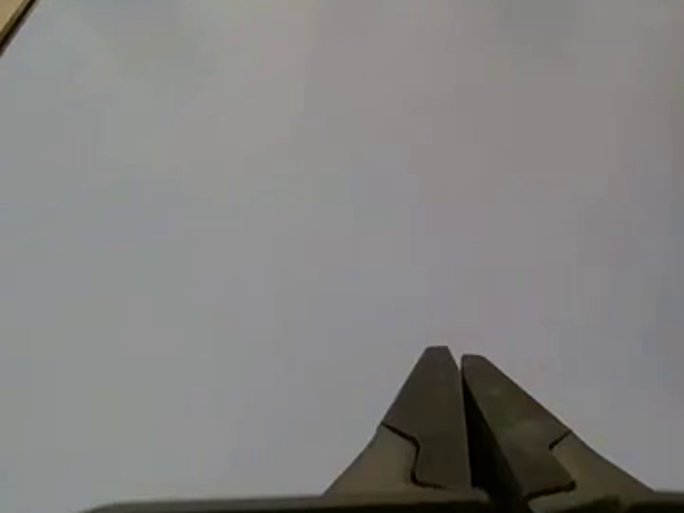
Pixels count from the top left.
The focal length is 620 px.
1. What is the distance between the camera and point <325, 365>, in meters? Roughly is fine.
0.26 meters
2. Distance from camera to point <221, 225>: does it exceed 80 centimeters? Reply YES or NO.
NO
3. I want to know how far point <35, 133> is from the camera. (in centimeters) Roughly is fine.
41 centimeters
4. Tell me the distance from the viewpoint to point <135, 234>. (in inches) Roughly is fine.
13 inches
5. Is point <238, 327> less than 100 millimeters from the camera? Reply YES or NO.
NO
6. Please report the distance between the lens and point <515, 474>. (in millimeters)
64 millimeters
